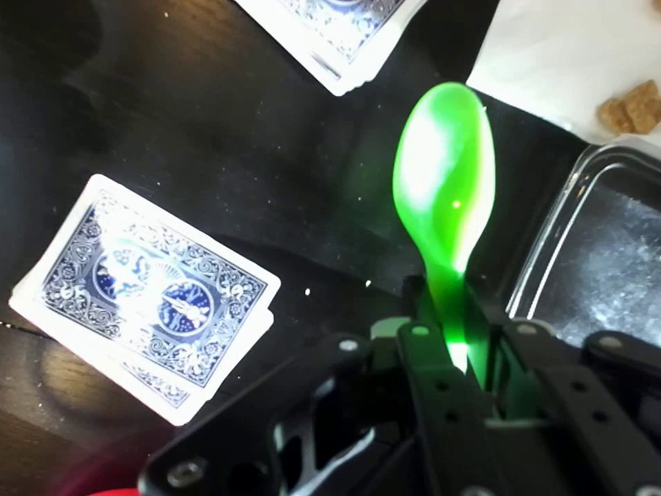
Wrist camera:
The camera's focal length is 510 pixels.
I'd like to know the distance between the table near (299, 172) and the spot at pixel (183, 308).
Somewhere around 78 mm.
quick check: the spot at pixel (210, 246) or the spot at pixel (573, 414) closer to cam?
The spot at pixel (573, 414).
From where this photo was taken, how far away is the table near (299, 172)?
That's 223 mm.
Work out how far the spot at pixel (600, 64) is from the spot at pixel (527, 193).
Approximately 68 mm.
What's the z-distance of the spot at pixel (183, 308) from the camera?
Maybe 224 mm.
